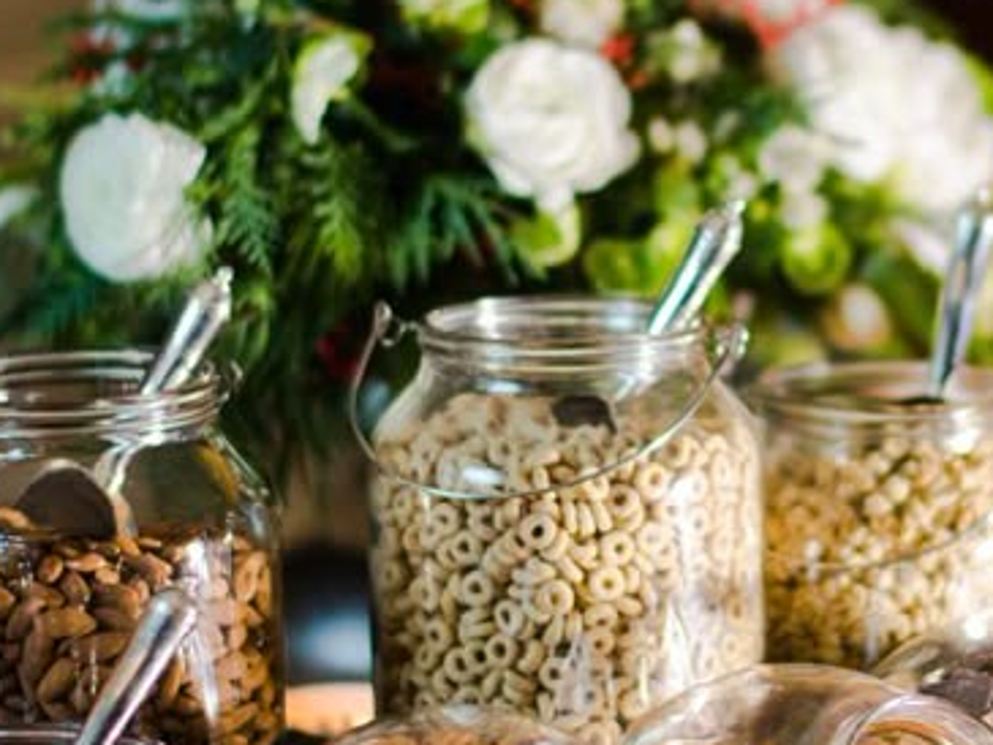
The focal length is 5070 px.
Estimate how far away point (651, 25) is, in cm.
249.2
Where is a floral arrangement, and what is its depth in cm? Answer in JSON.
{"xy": [474, 63], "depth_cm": 238.3}
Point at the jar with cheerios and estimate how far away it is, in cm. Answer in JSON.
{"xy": [559, 512], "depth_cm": 195.5}
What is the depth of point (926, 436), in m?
2.09
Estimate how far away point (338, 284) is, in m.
2.33
